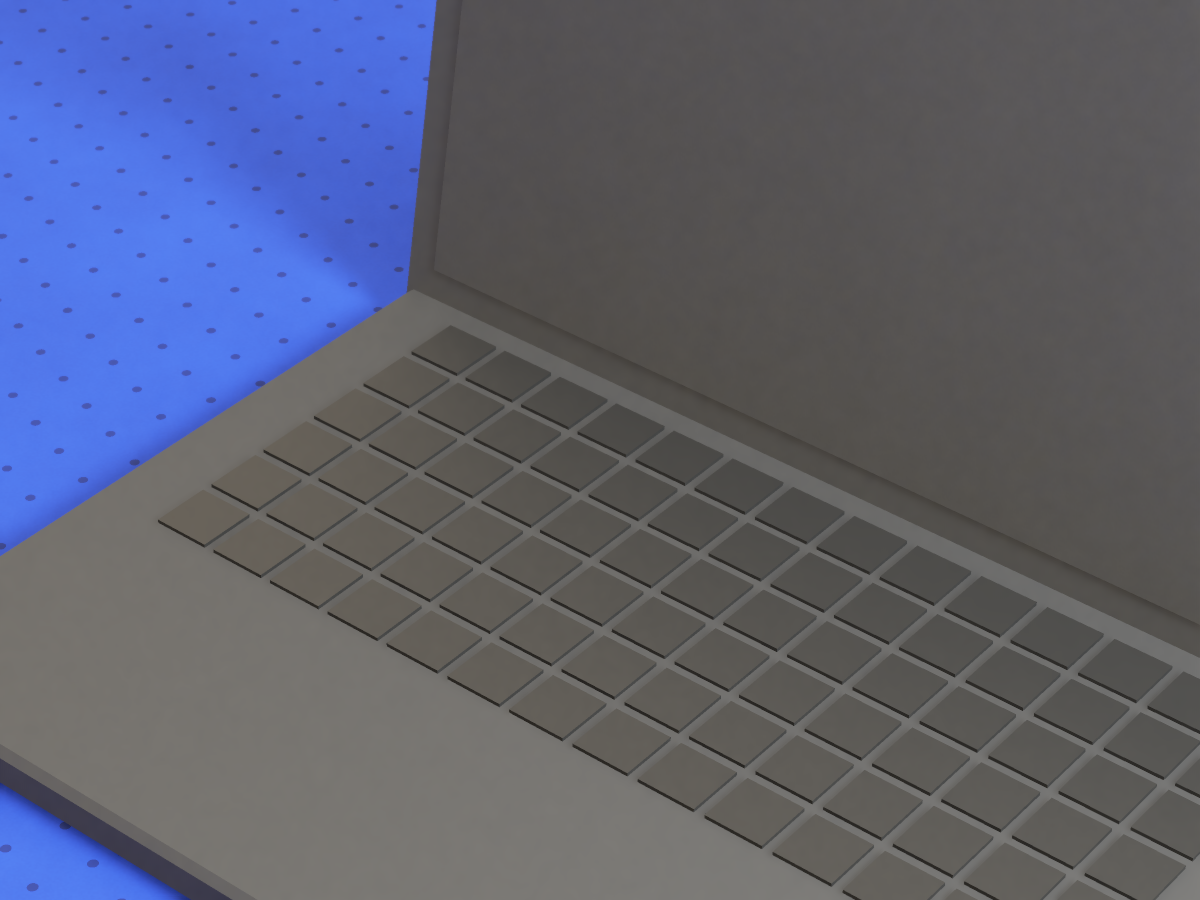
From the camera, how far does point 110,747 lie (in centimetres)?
78.9

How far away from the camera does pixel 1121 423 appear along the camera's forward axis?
0.809 metres

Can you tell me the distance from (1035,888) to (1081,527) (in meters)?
0.109

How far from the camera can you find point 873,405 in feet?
2.801

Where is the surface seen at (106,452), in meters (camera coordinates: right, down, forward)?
(-0.129, 0.001, 0.900)

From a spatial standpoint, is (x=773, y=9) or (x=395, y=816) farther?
(x=773, y=9)

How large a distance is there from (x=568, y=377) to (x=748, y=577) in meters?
0.095

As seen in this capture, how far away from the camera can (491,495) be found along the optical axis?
2.837 ft

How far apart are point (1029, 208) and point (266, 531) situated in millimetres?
204

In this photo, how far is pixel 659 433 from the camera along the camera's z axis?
0.888m

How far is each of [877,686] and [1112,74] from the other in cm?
15.2

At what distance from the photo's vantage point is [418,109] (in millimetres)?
1042

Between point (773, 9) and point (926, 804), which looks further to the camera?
point (773, 9)

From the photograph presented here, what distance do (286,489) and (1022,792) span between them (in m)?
0.207

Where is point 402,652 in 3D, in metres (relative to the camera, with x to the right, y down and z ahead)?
(-0.047, 0.048, 0.815)

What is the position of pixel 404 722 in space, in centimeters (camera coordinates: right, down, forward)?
(-4.5, 6.3, 79.6)

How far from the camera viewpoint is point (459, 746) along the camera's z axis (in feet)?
2.591

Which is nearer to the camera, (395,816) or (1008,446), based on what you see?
(395,816)

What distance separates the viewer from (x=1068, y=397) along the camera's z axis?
0.816m

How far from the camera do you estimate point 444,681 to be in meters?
0.808

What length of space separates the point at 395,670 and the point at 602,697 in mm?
50
